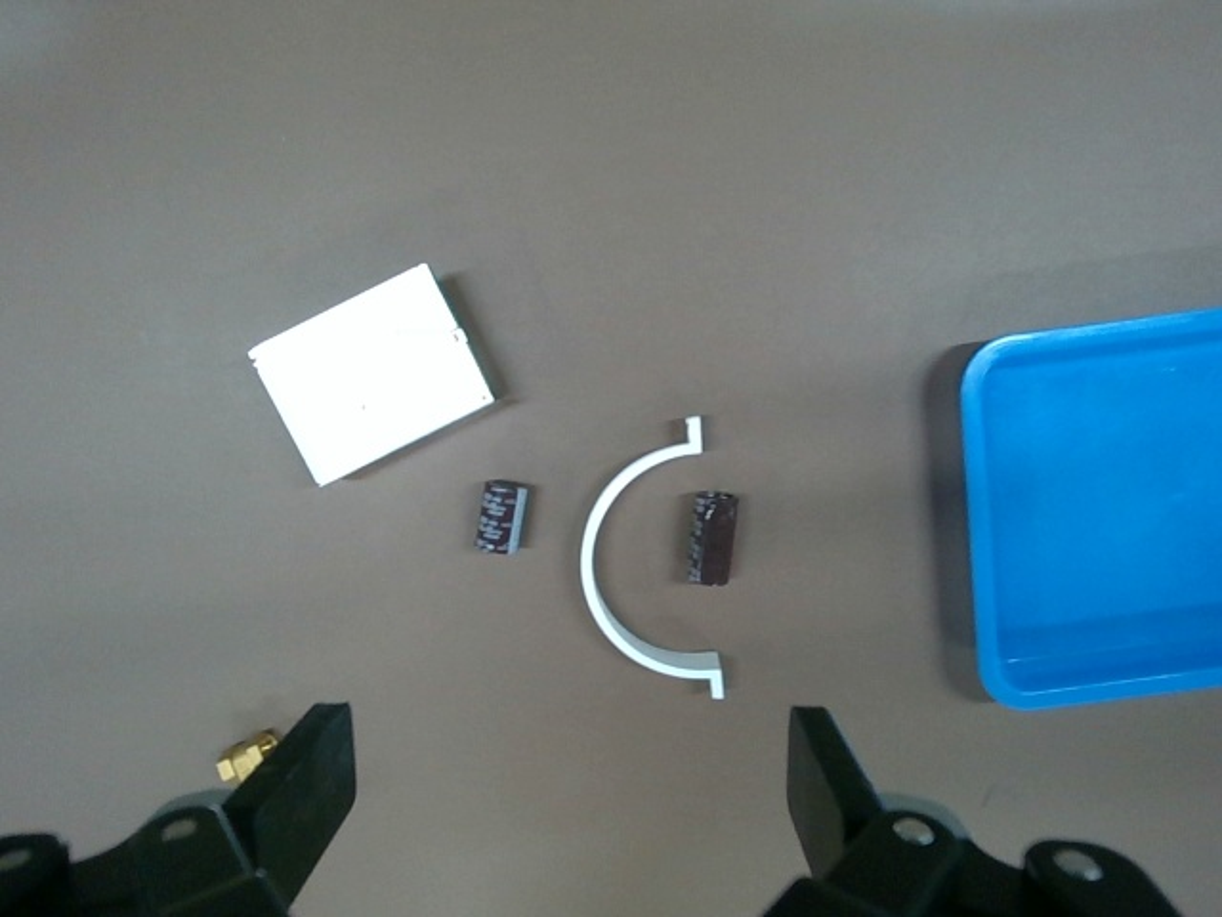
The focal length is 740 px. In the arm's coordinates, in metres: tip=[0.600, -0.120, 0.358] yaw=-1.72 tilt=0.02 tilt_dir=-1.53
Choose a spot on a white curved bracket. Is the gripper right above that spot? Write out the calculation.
White curved bracket: at (701, 667)
Where the gripper would land: (594, 516)
Offset right in the picture ~ 0.073 m
Offset up in the picture ~ -0.110 m
Picture right, in the arm's axes = (cos(yaw), sin(yaw)) = (cos(-1.72), sin(-1.72)) = (-0.149, -0.989)
Picture up, in the arm's axes = (-sin(yaw), cos(yaw)) = (0.989, -0.149)
Move = offset right * picture right + offset up * picture up = 0.073 * (-0.149, -0.989) + (-0.110) * (0.989, -0.149) = (-0.120, -0.056) m
New position = tip + move = (0.600, -0.120) + (-0.120, -0.056) = (0.480, -0.176) m
Distance to move = sqrt((-0.120)**2 + (-0.056)**2) = 0.132 m
Lined up (within 0.02 m)? 0.132 >= 0.02, so no
